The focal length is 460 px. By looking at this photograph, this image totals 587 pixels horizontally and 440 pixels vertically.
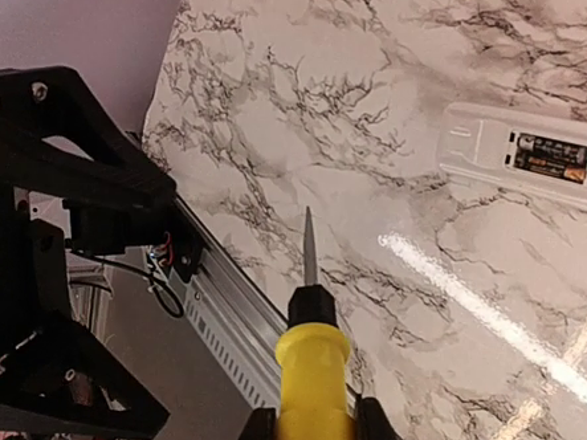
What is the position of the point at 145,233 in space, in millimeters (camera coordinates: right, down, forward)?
(-194, 20, 579)

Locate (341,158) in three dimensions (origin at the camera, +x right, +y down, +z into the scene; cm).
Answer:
(4.0, -5.2, 38.1)

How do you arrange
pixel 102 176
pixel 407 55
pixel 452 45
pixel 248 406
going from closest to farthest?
1. pixel 102 176
2. pixel 452 45
3. pixel 407 55
4. pixel 248 406

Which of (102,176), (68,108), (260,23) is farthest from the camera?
(260,23)

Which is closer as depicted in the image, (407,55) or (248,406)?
(407,55)

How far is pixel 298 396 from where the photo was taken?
0.092 meters

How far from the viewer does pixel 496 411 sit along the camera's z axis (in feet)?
0.916

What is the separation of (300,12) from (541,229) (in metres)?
0.299

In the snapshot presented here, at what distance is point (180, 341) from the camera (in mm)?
608

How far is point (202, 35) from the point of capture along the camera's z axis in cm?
54.8

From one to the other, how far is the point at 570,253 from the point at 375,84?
0.647 feet

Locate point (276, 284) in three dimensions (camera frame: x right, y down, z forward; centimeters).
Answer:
(-1.7, 6.3, 44.9)

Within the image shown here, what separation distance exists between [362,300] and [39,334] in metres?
0.253

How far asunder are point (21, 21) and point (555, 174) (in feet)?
2.218

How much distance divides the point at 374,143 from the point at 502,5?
0.146 metres

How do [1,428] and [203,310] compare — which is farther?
[203,310]

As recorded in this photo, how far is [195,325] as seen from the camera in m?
0.573

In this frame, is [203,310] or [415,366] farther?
[203,310]

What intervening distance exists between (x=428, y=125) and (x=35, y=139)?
0.884ft

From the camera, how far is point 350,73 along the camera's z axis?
36.8 centimetres

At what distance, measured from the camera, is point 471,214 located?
294 millimetres

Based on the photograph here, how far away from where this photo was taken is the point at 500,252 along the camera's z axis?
0.912 feet

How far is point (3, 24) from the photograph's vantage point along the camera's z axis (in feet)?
1.717
